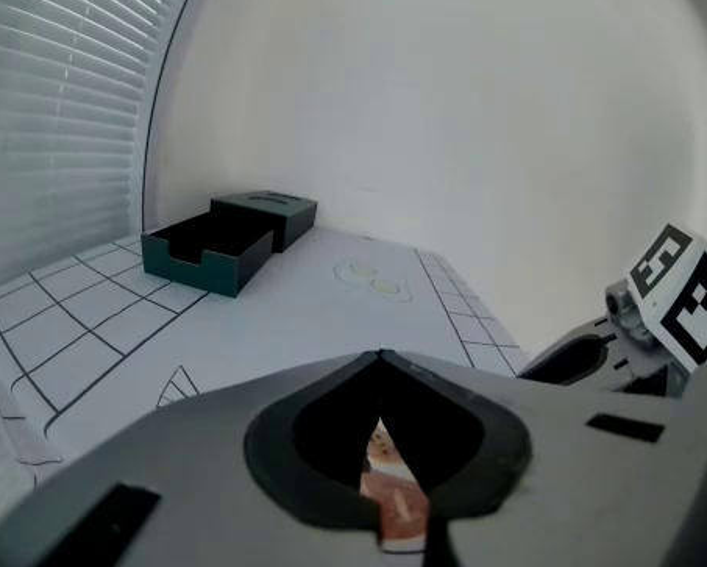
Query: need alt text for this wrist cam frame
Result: A gripper over a white table with drawn grid lines, with an open dark green box near the wall and window blinds to the left.
Query: The point at x=567, y=85 and the dark open box at x=222, y=239: distance in m?
Result: 0.918
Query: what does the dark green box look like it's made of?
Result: Probably cardboard
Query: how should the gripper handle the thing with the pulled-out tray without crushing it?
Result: Grip it lightly by one thin wall, since squeezing hard could bend it.
